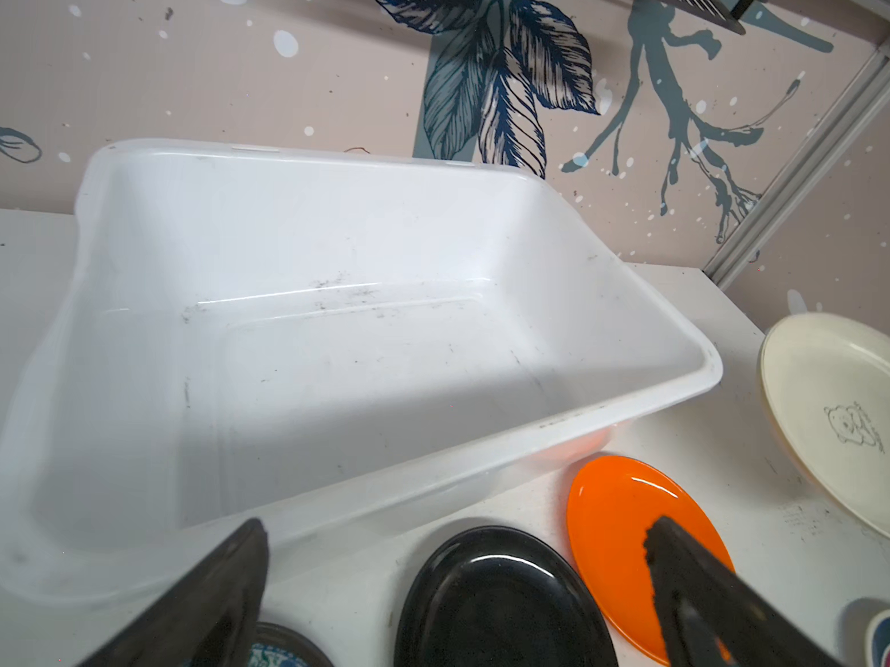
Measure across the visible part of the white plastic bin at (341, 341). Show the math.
Physical span ≈ 31.8 cm
Edge pixels: (28, 365), (643, 414)
Span in pixels = sqrt((643 - 28)^2 + (414 - 365)^2) = 617 px
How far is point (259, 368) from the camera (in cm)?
35.5
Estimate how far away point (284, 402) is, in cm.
33.8
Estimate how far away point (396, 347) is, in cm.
41.6
